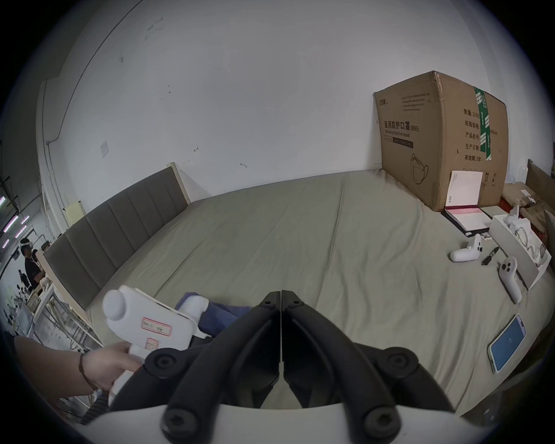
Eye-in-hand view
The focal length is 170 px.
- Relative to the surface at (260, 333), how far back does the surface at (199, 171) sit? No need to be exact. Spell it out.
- One hundred ten centimetres
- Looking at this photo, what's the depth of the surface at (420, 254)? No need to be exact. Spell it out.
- Thirty-two centimetres
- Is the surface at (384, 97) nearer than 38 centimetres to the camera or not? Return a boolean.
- False
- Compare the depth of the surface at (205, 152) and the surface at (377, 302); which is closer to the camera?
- The surface at (377, 302)
